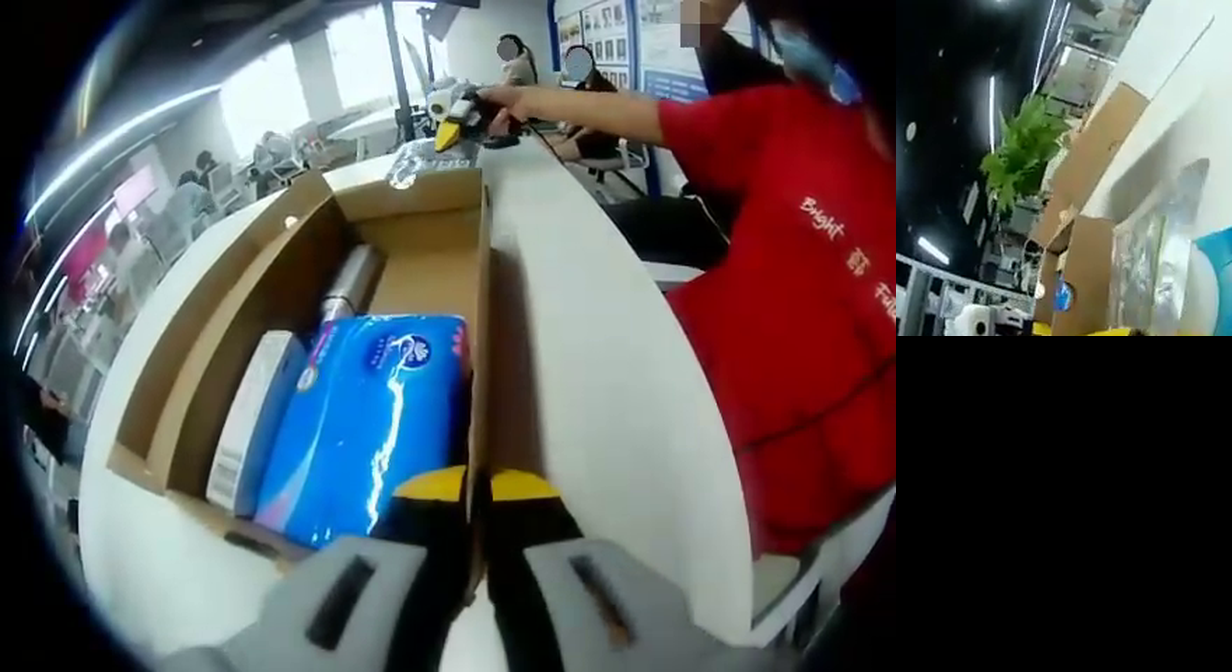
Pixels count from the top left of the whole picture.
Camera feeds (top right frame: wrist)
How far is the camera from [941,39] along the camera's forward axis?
307.2 centimetres

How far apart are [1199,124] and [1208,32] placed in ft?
0.570

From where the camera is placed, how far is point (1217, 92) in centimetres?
32.5

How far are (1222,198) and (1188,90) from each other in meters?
0.220

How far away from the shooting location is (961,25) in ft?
10.857

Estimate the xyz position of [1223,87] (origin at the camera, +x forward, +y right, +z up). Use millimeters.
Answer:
(310, 181, 99)

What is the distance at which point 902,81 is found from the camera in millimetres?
2720

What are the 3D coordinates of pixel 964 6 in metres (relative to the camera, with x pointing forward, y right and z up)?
(3.152, -1.289, 1.915)

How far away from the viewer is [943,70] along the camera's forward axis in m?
3.389

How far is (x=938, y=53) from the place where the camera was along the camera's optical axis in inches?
124.02

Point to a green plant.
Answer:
[1022, 150]

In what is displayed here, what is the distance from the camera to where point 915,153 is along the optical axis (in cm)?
342.5

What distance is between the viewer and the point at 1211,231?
0.259 m

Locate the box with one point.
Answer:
(1089,154)
